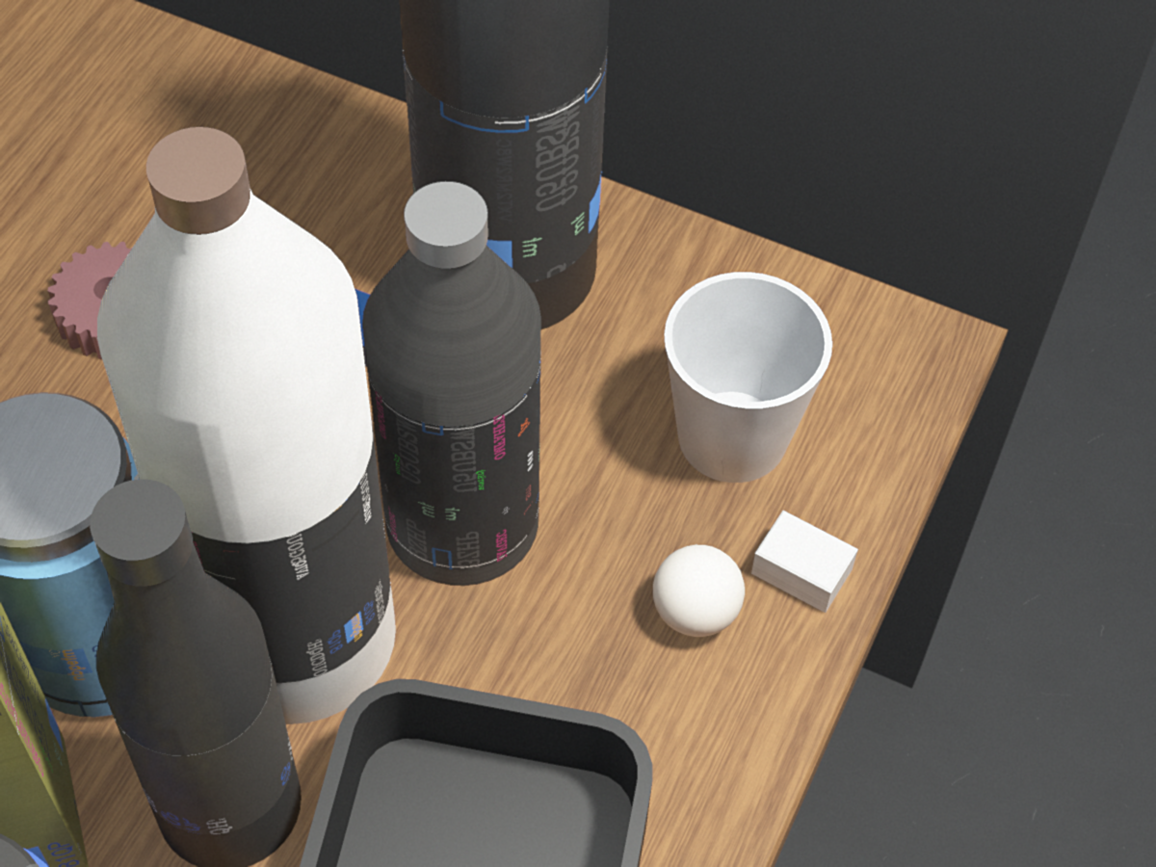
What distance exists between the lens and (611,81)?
1256mm

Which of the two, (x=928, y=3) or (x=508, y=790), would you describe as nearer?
(x=508, y=790)

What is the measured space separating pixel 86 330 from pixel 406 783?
273 millimetres

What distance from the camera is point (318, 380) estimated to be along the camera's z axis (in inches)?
25.87

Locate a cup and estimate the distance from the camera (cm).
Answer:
[743, 362], 92.2 cm

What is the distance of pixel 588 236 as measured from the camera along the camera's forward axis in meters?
0.930

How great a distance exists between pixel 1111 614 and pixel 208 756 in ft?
3.885

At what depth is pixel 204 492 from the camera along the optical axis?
68.8 cm

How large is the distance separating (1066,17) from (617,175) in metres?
0.362

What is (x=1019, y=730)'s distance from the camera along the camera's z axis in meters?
1.673

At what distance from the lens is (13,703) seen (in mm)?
699

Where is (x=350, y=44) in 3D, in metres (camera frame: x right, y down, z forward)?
(-0.155, -0.264, 1.345)

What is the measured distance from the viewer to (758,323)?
90.1cm

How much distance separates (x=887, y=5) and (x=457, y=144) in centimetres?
35.8

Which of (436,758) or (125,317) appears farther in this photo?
(436,758)

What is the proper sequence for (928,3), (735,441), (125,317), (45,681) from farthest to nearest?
(928,3) → (735,441) → (45,681) → (125,317)

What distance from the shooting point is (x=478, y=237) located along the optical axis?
2.351 feet

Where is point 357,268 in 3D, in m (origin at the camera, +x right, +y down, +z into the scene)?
(-0.109, -0.082, 0.978)
